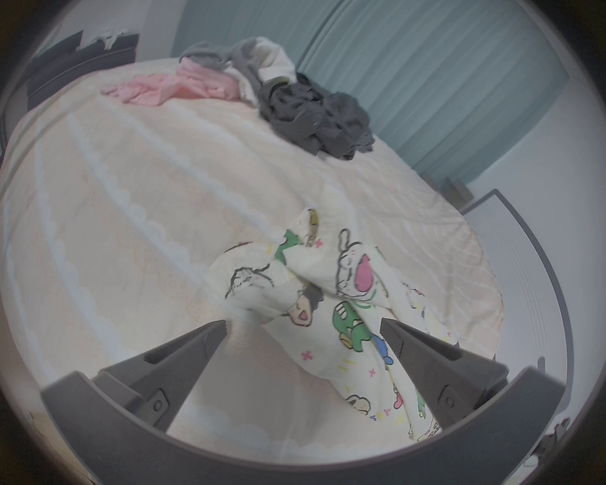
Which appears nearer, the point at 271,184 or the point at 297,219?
the point at 297,219

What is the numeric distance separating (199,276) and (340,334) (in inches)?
4.65

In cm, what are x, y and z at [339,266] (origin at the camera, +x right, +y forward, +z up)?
(2.5, 10.6, -1.6)

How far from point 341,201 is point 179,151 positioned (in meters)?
0.192

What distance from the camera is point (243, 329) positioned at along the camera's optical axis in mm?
105

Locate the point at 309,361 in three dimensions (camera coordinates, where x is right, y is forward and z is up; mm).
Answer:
(5, 100, -85)

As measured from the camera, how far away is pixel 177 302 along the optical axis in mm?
91

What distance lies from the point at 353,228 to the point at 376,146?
785 mm

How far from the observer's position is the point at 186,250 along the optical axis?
0.363 ft

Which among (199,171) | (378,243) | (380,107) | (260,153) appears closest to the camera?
(199,171)

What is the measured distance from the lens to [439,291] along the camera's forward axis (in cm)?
28.2

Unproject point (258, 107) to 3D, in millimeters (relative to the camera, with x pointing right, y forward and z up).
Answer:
(-91, 280, 284)

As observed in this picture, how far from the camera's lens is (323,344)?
10.7 cm

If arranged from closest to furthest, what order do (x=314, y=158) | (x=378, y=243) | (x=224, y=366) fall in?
1. (x=224, y=366)
2. (x=378, y=243)
3. (x=314, y=158)

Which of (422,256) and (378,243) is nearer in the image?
(378,243)

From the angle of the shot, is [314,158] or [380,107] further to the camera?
[380,107]

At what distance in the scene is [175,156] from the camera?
0.143 meters

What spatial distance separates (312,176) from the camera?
0.242 meters

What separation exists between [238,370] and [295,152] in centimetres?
29.6

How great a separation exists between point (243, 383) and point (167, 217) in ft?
0.462

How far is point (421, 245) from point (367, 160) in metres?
0.290

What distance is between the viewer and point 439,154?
3.402ft

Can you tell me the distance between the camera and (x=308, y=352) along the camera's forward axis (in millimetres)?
102
